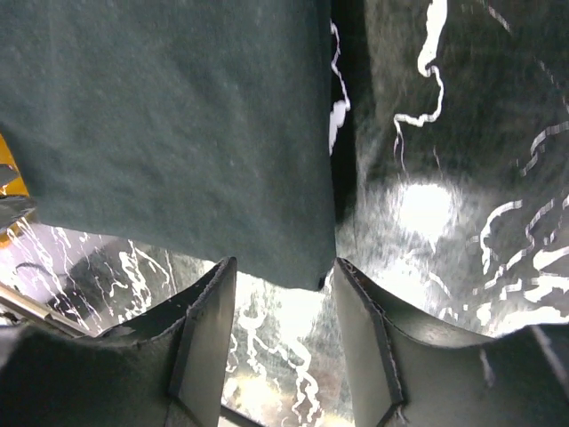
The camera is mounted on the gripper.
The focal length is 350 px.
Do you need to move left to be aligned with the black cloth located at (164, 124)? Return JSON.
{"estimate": true}
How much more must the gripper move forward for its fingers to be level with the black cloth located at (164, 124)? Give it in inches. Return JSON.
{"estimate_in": 2.7}
